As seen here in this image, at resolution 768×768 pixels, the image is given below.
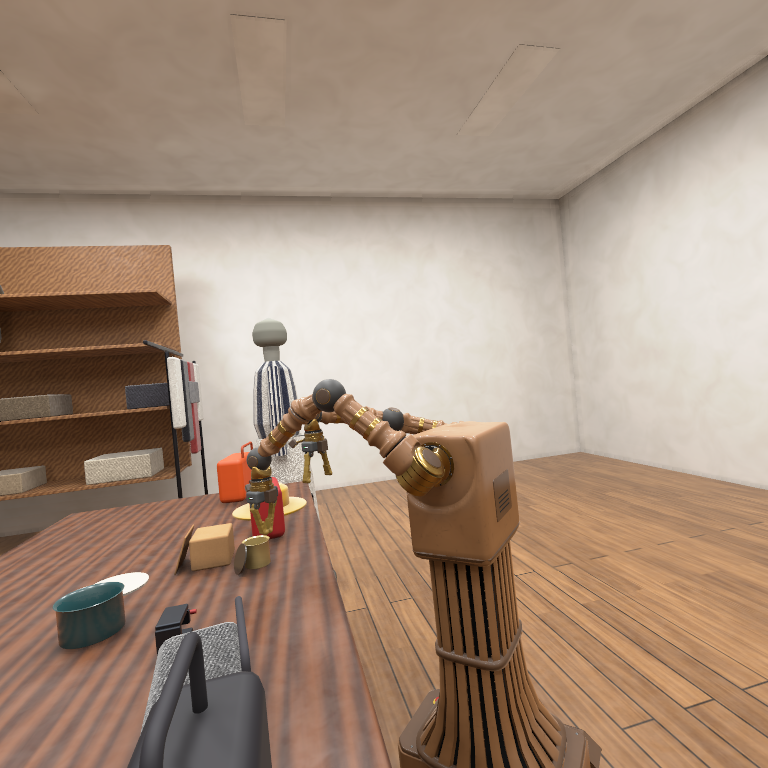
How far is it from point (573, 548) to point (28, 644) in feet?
10.162

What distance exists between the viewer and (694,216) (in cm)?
444.1

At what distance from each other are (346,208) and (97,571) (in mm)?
5199

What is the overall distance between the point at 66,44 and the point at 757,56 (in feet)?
17.792

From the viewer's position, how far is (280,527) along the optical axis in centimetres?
160.5

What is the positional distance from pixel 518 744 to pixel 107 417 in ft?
15.338

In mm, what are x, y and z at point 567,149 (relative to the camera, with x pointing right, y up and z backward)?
(2121, 2711, -4991)

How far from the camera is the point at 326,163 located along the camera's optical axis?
189.42 inches

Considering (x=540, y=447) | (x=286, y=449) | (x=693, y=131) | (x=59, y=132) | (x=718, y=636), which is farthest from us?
(x=540, y=447)

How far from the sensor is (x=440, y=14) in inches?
116.73

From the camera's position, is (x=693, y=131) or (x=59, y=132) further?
(x=693, y=131)

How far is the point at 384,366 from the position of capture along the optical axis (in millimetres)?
5797

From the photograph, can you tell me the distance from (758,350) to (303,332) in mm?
4762

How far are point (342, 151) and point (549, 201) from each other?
3438 mm

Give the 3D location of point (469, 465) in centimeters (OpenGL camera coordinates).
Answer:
(22.9, -21.8, -115.6)

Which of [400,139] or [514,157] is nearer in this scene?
[400,139]

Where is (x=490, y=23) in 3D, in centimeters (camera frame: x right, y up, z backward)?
(76.0, 257.2, -308.1)

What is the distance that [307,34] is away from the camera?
9.943ft

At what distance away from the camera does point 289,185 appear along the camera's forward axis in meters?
5.251

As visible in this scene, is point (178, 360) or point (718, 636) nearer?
point (718, 636)

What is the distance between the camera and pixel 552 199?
643.3 centimetres

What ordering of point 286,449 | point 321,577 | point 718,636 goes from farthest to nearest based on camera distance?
point 286,449 > point 718,636 > point 321,577

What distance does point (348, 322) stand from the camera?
5.692 m
